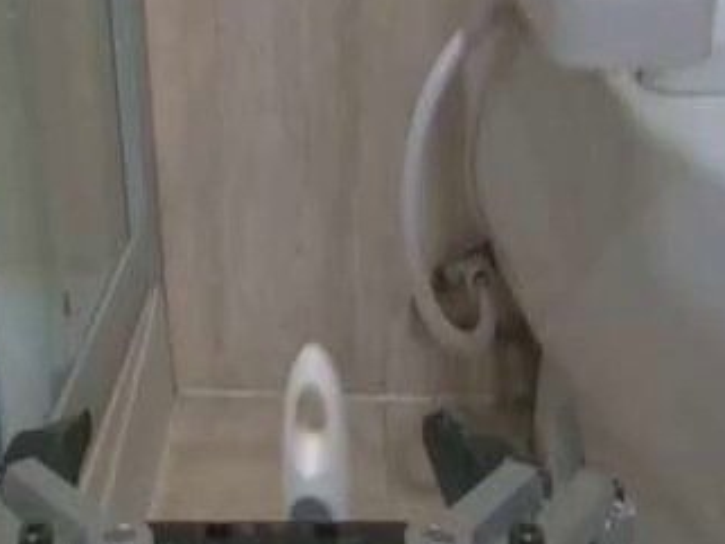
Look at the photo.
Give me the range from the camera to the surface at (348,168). 80.4 cm
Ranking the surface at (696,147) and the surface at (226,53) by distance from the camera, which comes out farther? the surface at (226,53)
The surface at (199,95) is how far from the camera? 74.1 cm
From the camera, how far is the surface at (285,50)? 74.5 cm
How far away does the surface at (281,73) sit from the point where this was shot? 75.2 cm
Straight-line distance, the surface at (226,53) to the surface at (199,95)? 4.4 cm
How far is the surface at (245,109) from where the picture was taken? 76.1 cm
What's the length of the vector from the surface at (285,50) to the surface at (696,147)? 43.1 cm
